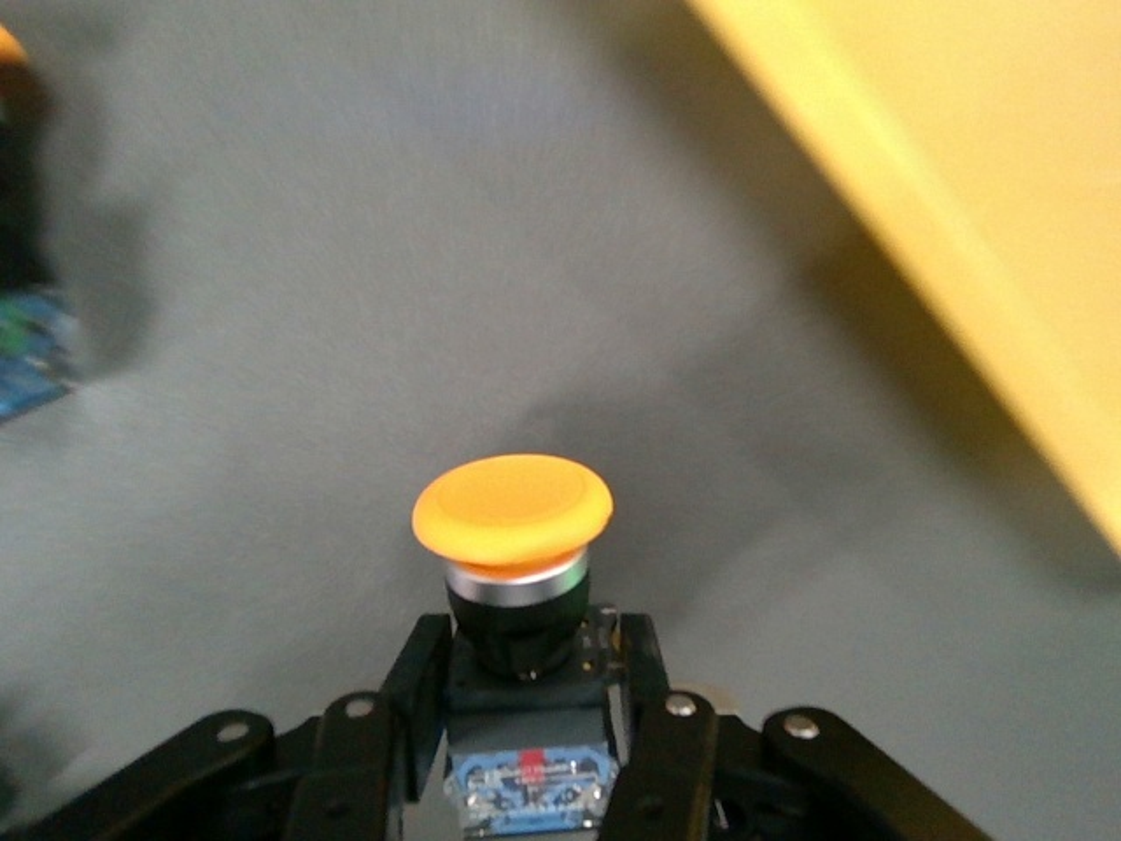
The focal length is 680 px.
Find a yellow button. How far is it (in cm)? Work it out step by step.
Position in the image: (500, 512)
Endpoints: (413, 528), (608, 493)
Span in pixels = √((608 - 413)² + (528 - 493)²) = 198 px
Real span ≈ 4.0 cm
Depth = focal length × real span / span in pixels = 680 × 4.0 / 198 = 13.7 cm
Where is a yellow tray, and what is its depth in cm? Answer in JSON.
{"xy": [958, 118], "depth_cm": 17.3}
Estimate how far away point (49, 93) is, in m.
0.15
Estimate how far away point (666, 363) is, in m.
0.18
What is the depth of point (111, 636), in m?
0.18
